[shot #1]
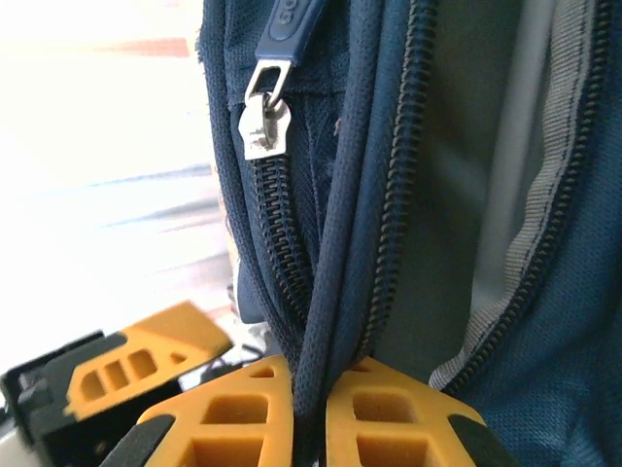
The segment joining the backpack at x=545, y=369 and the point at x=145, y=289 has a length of 0.745 metres.
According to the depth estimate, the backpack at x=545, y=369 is 0.101 metres from the camera.
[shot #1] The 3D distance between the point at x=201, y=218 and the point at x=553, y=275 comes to 0.730 metres.
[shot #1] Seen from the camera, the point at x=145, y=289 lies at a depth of 0.733 metres.
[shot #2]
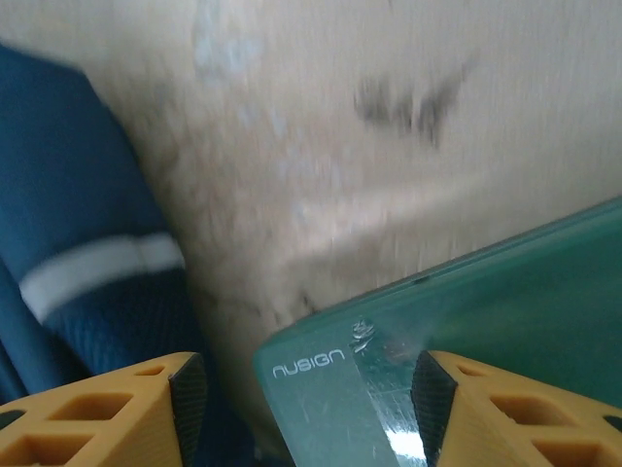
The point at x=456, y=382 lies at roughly 0.073 metres from the camera.
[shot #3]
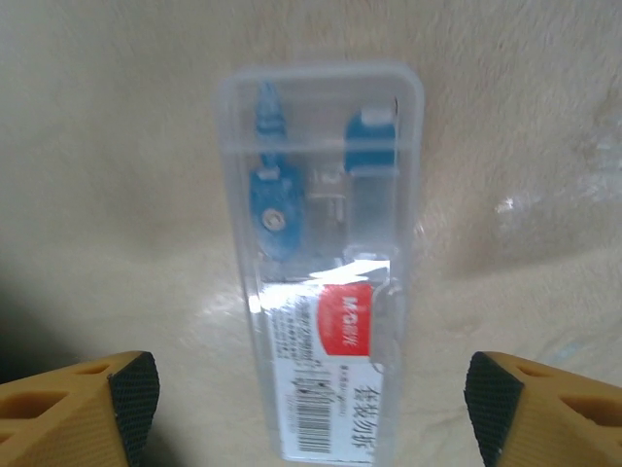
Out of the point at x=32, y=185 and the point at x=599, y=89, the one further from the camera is the point at x=32, y=185.
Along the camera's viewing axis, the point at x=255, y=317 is 0.119 metres out.
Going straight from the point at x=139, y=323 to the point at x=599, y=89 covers 0.139 metres.
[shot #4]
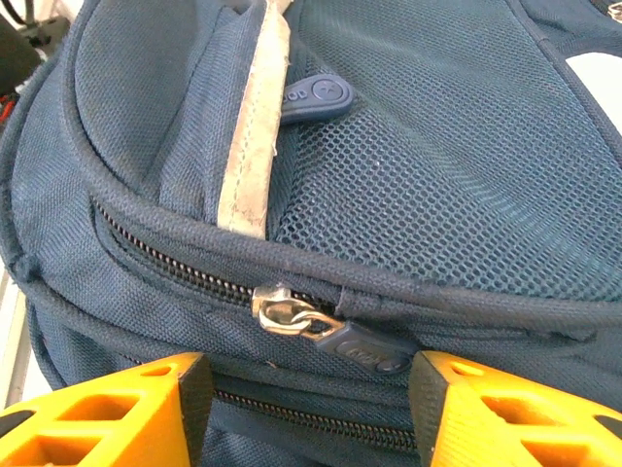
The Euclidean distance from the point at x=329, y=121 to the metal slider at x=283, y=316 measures 0.051 metres.
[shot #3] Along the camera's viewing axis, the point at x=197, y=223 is 0.104 metres out.
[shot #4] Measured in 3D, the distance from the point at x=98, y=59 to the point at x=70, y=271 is 0.051 metres.
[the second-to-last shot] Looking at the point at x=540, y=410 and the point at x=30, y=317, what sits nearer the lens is the point at x=540, y=410.
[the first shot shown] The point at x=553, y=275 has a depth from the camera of 0.096 metres.
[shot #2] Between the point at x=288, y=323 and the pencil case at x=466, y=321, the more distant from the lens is the point at x=288, y=323.
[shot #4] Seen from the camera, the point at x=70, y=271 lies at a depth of 0.094 metres.
